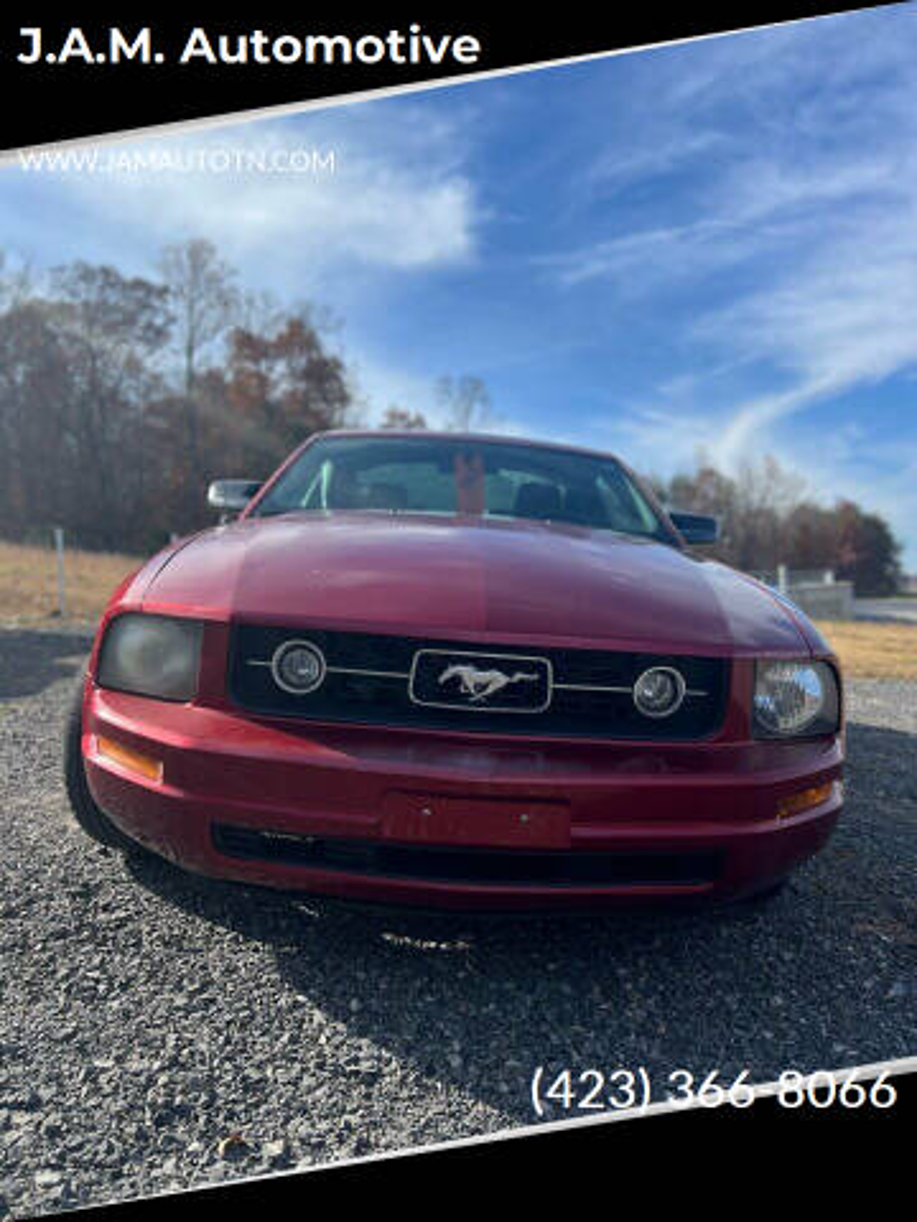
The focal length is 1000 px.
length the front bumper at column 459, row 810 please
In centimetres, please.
~164.5 centimetres
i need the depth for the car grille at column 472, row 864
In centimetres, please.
~223.3 centimetres
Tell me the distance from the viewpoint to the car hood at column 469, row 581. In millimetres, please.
~2454 millimetres
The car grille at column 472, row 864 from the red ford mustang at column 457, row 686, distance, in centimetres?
~40.1 centimetres
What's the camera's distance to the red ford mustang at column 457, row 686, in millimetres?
~2295 millimetres
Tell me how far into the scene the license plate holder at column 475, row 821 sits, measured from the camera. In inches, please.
~85.4 inches
